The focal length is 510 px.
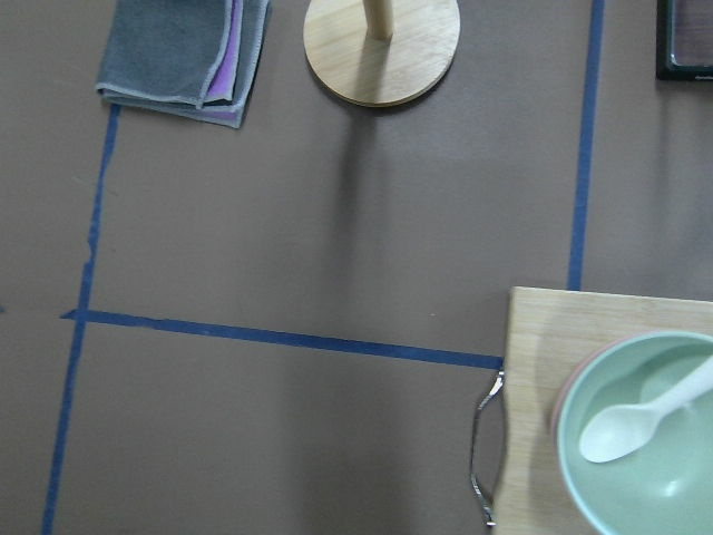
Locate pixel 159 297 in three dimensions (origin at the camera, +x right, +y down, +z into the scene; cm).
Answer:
(-16.8, 2.6, 43.6)

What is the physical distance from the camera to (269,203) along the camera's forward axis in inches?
17.02

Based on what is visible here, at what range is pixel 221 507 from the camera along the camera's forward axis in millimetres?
415

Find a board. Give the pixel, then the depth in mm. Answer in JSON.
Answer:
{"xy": [529, 369], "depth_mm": 382}

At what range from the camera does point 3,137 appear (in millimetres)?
465

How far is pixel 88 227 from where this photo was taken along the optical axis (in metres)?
0.448

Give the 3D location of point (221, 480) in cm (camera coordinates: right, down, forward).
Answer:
(-11.1, 17.4, 41.7)

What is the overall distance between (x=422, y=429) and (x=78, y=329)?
11.90 inches

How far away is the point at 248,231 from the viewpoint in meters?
0.432

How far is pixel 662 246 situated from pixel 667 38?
6.32 inches

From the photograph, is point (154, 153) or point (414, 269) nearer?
point (414, 269)

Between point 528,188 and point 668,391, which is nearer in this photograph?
point 668,391

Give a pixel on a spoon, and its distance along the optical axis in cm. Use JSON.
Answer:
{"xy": [624, 429], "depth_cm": 34.1}

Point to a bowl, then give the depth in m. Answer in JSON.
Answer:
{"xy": [657, 445], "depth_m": 0.351}

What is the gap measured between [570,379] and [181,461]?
0.309 meters

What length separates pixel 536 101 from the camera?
1.360 feet

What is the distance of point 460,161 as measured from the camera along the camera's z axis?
41.7 centimetres

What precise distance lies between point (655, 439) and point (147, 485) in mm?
389

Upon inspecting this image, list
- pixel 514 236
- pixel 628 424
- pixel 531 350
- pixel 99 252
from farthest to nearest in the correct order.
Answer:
pixel 99 252, pixel 514 236, pixel 531 350, pixel 628 424

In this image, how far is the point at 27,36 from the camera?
47.1 cm
